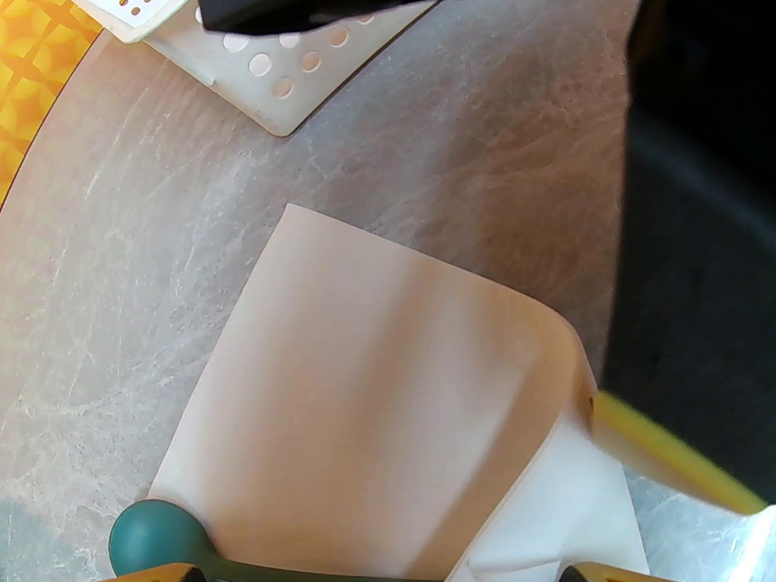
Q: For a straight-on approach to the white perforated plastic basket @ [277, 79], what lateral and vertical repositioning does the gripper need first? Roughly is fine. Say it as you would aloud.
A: left: two centimetres / up: ten centimetres
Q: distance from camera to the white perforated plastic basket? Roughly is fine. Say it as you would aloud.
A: fifteen centimetres
